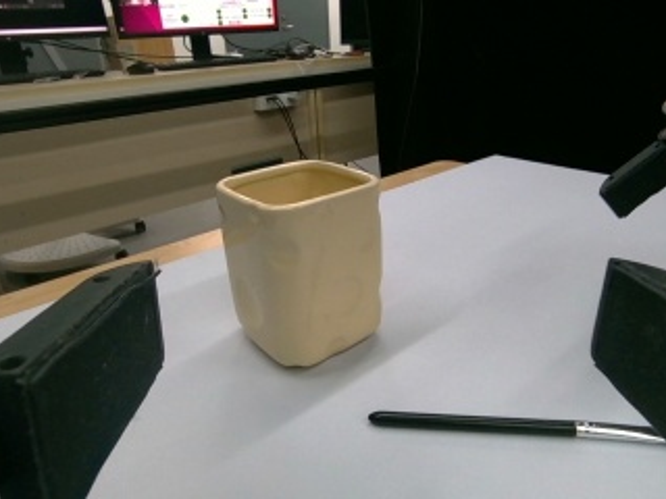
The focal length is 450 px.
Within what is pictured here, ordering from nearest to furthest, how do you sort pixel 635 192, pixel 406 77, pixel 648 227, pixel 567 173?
1. pixel 635 192
2. pixel 648 227
3. pixel 567 173
4. pixel 406 77

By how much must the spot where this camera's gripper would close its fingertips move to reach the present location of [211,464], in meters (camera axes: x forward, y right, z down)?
(0.108, -0.068, 0.099)

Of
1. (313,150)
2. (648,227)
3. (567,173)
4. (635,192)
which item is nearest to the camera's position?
(635,192)

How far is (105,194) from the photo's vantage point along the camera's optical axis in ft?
4.450

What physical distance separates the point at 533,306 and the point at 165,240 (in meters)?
1.950

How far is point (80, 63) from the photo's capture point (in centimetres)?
173.1

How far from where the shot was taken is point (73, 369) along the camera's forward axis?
6.3 centimetres

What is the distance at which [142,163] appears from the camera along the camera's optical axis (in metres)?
1.392

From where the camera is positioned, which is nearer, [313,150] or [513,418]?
[513,418]

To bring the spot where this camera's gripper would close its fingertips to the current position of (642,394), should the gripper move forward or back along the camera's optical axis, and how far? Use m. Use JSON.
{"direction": "back", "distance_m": 0.037}

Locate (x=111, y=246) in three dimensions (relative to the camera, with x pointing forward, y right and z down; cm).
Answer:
(178.9, -88.6, -1.2)

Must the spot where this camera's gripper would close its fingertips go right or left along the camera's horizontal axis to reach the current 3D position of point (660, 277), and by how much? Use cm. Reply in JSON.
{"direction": "right", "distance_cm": 4.7}

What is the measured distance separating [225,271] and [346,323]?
0.556ft

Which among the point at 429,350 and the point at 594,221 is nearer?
the point at 429,350

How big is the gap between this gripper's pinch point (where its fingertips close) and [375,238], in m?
0.159

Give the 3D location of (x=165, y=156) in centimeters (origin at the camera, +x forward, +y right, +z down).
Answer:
(143.0, -53.4, -29.5)

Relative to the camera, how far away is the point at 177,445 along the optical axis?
0.232 m

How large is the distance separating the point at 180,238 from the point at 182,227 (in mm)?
118

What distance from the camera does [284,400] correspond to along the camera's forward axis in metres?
0.259

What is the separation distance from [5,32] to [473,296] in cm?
167.5

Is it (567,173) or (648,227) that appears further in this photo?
(567,173)

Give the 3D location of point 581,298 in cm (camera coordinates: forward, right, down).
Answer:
(33.6, 18.5, 3.6)

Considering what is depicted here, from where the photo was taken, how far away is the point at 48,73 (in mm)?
1440

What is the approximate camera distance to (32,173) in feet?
3.994

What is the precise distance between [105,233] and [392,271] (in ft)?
6.592

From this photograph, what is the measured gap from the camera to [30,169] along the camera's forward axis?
3.978 ft

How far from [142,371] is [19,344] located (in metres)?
0.027
